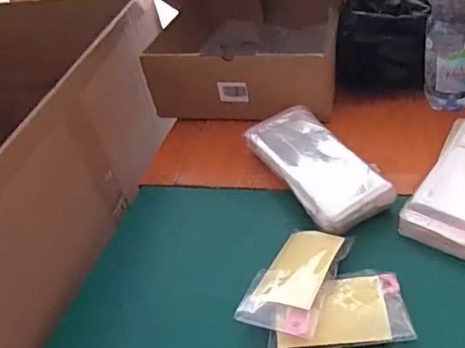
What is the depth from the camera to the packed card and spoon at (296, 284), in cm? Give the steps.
Edges: (310, 230), (273, 331)
Actual size across the view ≈ 9.7 cm
Apparent size = sqrt((310 - 273)^2 + (331 - 230)^2) = 108 px
Focal length ≈ 480 px
Distance = focal length * actual size / apparent size = 480 * 9.7 / 108 = 43.1 cm
